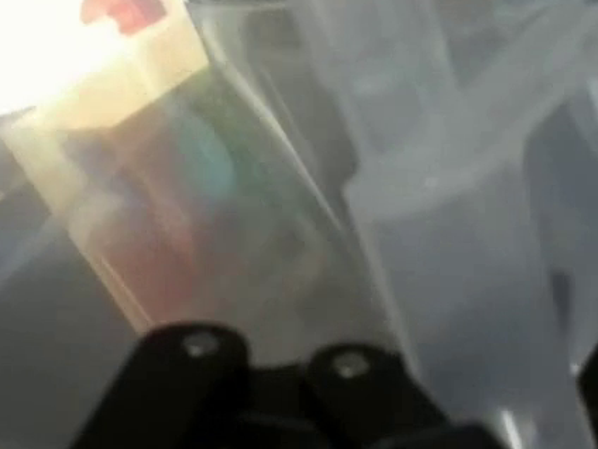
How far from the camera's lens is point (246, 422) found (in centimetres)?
11.2

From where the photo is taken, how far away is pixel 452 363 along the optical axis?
0.14 m

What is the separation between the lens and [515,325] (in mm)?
135

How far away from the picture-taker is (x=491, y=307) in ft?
0.45

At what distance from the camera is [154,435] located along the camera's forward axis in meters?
0.11
